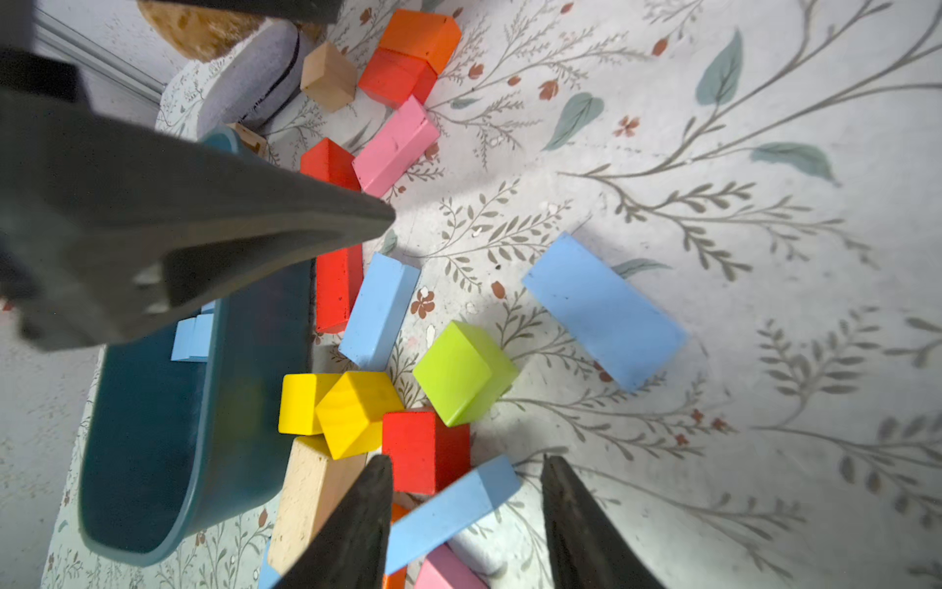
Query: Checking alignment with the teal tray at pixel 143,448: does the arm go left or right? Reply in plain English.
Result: Relative to the end effector, the teal tray at pixel 143,448 falls on the left.
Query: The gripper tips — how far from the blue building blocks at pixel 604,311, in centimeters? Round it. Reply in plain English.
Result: Measured from the fingertips, the blue building blocks at pixel 604,311 is 8 cm away.
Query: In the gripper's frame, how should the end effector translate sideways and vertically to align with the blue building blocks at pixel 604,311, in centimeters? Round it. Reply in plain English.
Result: To center the blue building blocks at pixel 604,311 on the tool axis, the gripper moves 5 cm right and 2 cm up.
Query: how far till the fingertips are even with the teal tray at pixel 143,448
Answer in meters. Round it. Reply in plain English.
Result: Only counting the approach direction, the teal tray at pixel 143,448 is forward of the fingertip plane by 0.11 m.
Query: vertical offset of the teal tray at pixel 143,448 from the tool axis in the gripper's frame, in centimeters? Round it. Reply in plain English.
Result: In gripper coordinates, the vertical correction needed to align with the teal tray at pixel 143,448 is 12 cm down.
